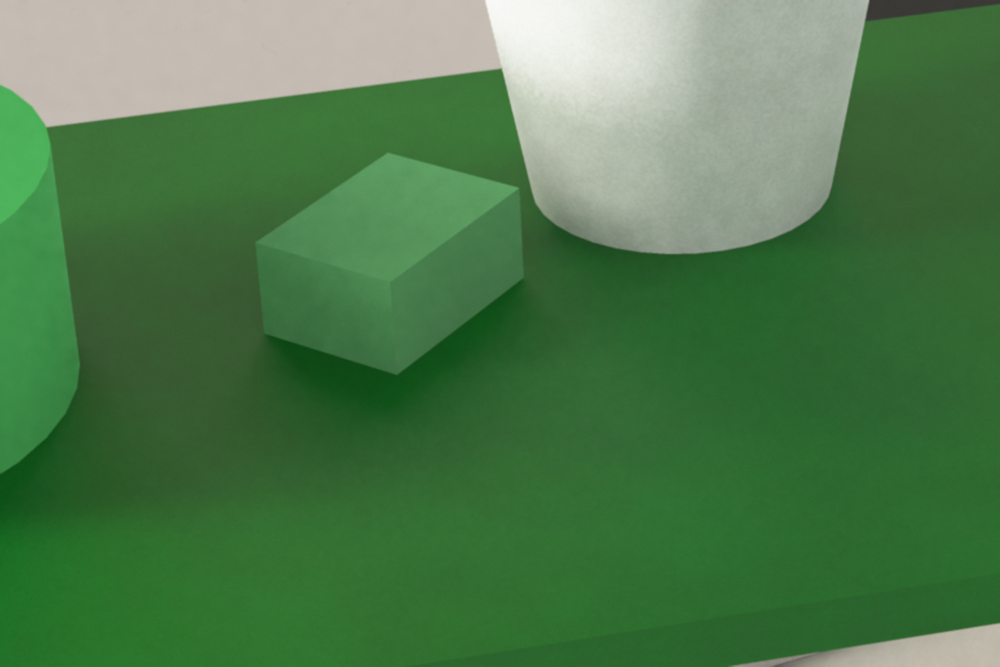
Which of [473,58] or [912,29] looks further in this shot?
[473,58]

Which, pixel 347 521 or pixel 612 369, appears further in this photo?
pixel 612 369

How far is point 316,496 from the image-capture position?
0.564m

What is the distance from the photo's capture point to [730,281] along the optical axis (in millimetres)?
626

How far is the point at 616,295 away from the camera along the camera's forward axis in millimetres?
623

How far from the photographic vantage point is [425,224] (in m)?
0.609

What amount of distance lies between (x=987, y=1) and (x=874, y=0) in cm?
7.2

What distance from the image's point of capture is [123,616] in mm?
534

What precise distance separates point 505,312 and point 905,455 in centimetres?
9.4

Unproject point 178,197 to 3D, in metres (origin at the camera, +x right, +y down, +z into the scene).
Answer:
(-0.069, -0.029, 0.669)

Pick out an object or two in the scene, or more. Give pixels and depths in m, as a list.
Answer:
- block [391,262]: 0.597 m

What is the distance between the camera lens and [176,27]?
10.201ft

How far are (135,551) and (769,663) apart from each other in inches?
16.74

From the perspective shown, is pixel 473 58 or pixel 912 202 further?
pixel 473 58

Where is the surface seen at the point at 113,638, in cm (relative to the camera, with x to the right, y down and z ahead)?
(-6.6, 5.2, 52.8)

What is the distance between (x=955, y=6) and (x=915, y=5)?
2.5cm

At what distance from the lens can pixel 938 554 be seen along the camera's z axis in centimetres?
53.8

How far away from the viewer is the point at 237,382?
0.601 m
